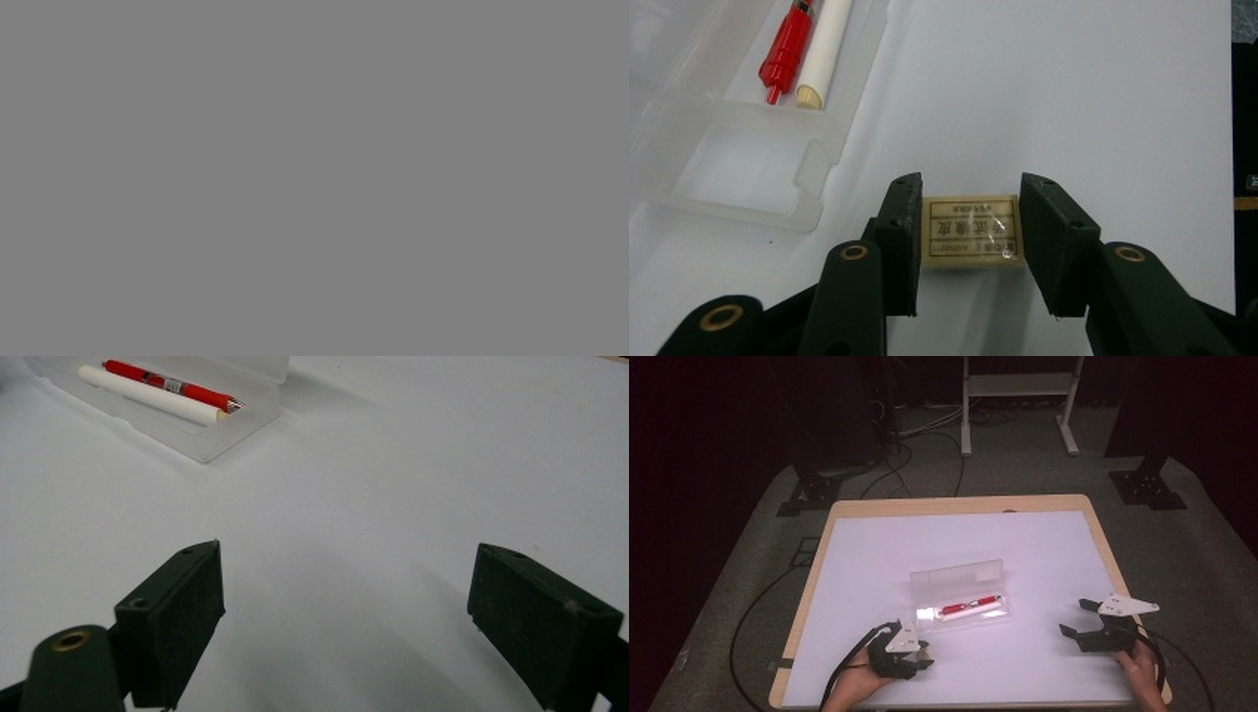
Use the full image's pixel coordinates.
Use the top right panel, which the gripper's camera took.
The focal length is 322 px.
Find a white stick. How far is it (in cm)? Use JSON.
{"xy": [823, 51], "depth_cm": 14.5}
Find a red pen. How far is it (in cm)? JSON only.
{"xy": [788, 51], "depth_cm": 14.9}
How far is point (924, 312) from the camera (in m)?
0.11
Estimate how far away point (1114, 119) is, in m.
0.13
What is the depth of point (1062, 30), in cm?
15.5
